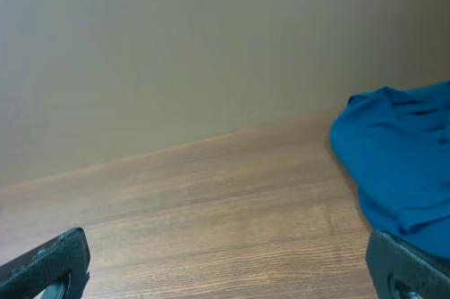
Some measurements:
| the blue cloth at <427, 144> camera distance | 0.37 m |
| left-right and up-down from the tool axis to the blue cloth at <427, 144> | Right: 0.25 m, then down: 0.09 m |
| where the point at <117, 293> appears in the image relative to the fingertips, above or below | Below |
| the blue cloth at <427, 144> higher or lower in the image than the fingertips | Higher |
